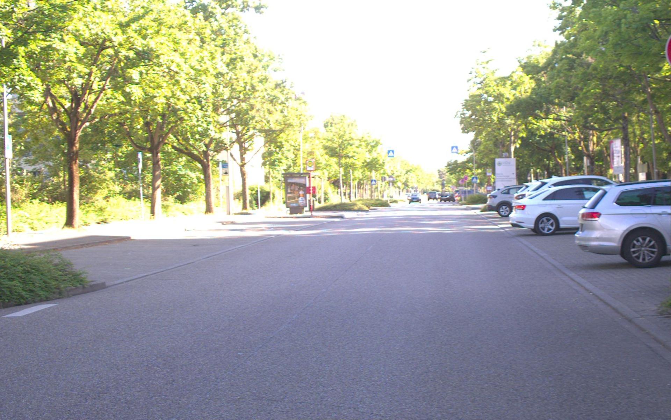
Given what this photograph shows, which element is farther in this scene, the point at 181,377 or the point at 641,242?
the point at 641,242

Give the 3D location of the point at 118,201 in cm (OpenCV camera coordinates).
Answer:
(-1018, -22, 5693)

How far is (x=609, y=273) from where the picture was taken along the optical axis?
779 inches

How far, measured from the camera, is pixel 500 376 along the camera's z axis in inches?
384

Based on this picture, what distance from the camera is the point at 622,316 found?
13934 millimetres

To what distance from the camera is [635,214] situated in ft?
66.6

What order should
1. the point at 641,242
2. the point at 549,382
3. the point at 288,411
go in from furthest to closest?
the point at 641,242, the point at 549,382, the point at 288,411

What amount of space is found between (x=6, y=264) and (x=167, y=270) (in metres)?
6.36

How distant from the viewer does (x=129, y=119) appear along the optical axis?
4489cm

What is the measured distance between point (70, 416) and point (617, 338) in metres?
5.98

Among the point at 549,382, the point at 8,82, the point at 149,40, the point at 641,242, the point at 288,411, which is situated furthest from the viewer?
the point at 149,40

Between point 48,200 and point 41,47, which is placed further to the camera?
point 48,200

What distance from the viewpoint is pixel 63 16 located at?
2910 cm

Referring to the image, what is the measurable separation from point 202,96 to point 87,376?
34909 millimetres

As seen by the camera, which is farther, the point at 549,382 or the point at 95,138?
the point at 95,138

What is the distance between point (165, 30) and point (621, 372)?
30080mm

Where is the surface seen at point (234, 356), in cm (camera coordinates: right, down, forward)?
(-92, 138, 1106)

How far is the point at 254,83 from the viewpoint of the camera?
162ft

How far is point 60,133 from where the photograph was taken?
1798 inches

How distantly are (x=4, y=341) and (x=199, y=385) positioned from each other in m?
4.03

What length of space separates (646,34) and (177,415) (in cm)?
2463

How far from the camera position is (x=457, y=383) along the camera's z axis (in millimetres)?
9377

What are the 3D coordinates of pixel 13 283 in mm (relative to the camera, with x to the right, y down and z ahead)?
(-4454, 1068, 16657)
